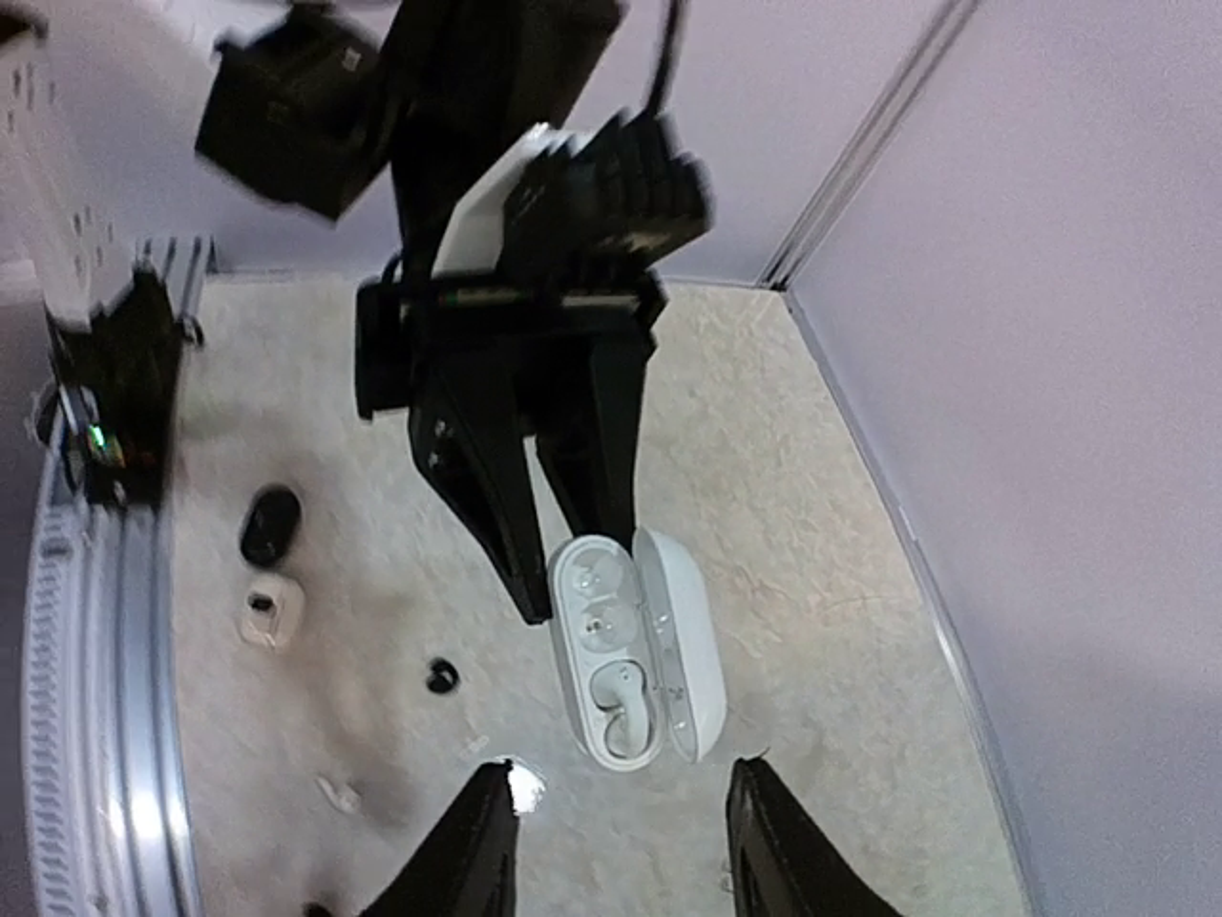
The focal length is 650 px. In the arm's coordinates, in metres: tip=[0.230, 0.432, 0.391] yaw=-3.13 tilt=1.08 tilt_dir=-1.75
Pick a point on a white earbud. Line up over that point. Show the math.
White earbud: pixel (617, 686)
Where the gripper would land: (447, 836)
Offset right in the picture ≈ 0.019 m
Offset up in the picture ≈ 0.034 m
Picture right, in the arm's axes = (cos(yaw), sin(yaw)) = (cos(-3.13), sin(-3.13)) = (-1.000, -0.012)
Picture up, in the arm's axes = (-sin(yaw), cos(yaw)) = (0.012, -1.000)
Move = offset right · picture right + offset up · picture up = 0.019 · (-1.000, -0.012) + 0.034 · (0.012, -1.000) = (-0.019, -0.034) m
New position = tip + move = (0.230, 0.432) + (-0.019, -0.034) = (0.211, 0.398) m
Length of the move = √((-0.019)² + (-0.034)²) = 0.039 m
Lined up before moving (within 0.02 m)? 0.039 ≥ 0.02, so no
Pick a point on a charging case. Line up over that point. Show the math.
Charging case: pixel (625, 606)
Where the gripper would land: (447, 836)
Offset right in the picture ≈ 0.021 m
Offset up in the picture ≈ 0.055 m
Picture right, in the arm's axes = (cos(yaw), sin(yaw)) = (cos(-3.13), sin(-3.13)) = (-1.000, -0.012)
Picture up, in the arm's axes = (-sin(yaw), cos(yaw)) = (0.012, -1.000)
Move = offset right · picture right + offset up · picture up = 0.021 · (-1.000, -0.012) + 0.055 · (0.012, -1.000) = (-0.020, -0.055) m
New position = tip + move = (0.230, 0.432) + (-0.020, -0.055) = (0.210, 0.377) m
Length of the move = √((-0.020)² + (-0.055)²) = 0.059 m
Lined up before moving (within 0.02 m)? 0.059 ≥ 0.02, so no
